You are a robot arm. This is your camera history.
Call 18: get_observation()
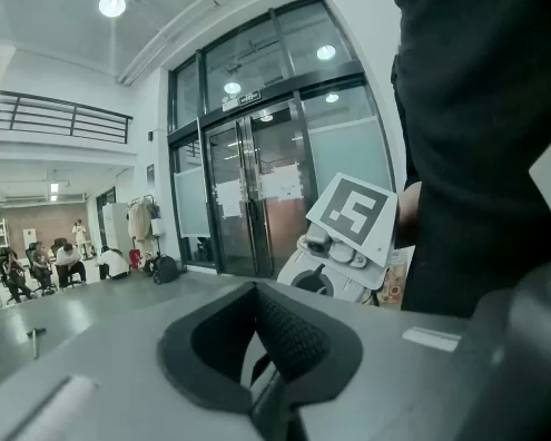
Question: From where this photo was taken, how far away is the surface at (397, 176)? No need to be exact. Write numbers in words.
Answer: One hundred sixty-four centimetres.

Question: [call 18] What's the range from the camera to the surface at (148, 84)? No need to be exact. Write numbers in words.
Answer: Two hundred forty-nine centimetres.

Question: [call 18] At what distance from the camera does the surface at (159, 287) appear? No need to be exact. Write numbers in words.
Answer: Two hundred twenty-nine centimetres.

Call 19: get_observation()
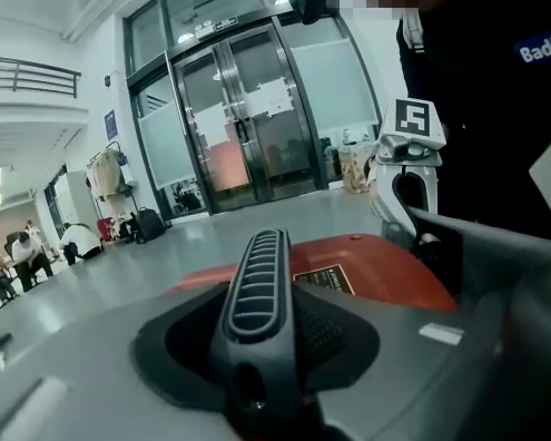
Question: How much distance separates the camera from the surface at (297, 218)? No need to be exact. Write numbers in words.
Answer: One hundred fifty-eight centimetres.

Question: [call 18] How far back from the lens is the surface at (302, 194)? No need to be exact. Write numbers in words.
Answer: Two hundred nineteen centimetres.

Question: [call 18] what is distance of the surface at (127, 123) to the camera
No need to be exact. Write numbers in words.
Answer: Two hundred seventy-eight centimetres.

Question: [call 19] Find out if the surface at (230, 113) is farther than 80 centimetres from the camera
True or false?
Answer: True.

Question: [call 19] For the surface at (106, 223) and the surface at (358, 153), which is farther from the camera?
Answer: The surface at (106, 223).

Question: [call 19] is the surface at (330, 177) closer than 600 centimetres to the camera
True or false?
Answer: True.

